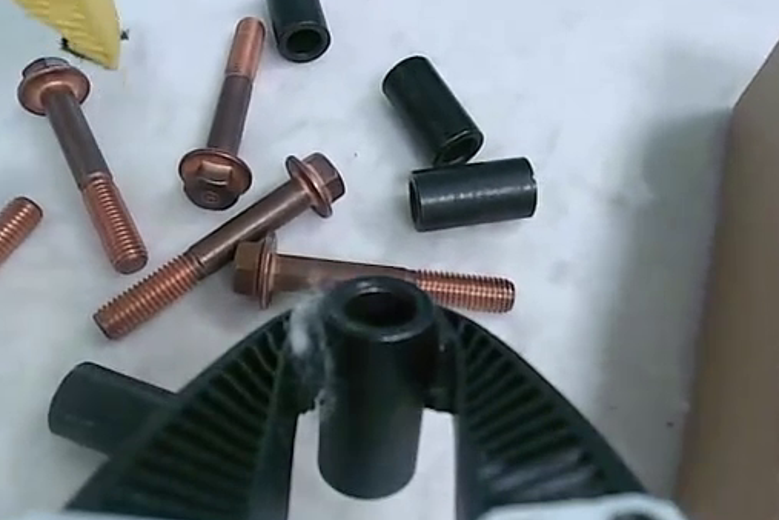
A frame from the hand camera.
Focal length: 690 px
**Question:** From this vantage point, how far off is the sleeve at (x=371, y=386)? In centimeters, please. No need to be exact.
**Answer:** 12 centimeters

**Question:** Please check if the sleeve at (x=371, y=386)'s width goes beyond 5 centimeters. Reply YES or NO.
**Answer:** NO

